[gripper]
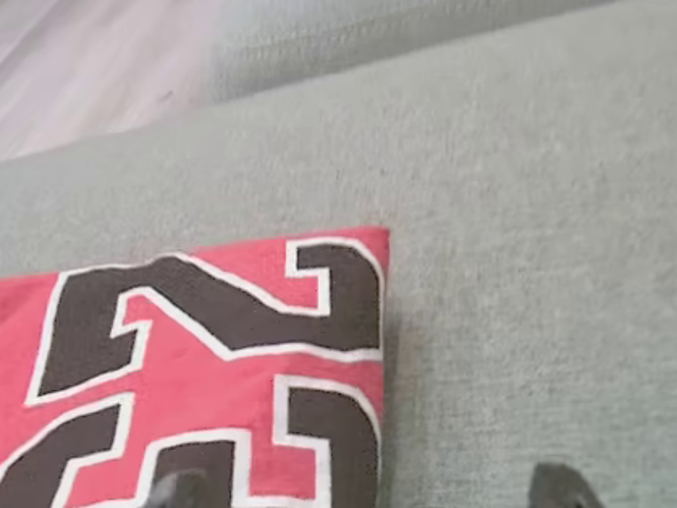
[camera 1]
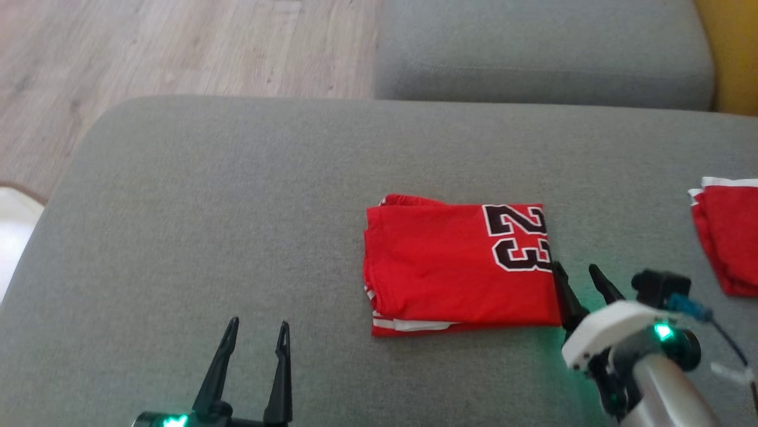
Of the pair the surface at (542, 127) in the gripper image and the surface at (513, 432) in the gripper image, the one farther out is the surface at (542, 127) in the gripper image.
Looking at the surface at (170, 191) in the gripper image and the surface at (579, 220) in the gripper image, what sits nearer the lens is the surface at (579, 220) in the gripper image.
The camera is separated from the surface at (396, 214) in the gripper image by 24 centimetres.
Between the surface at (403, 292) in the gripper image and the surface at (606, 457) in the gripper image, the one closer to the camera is the surface at (606, 457) in the gripper image.
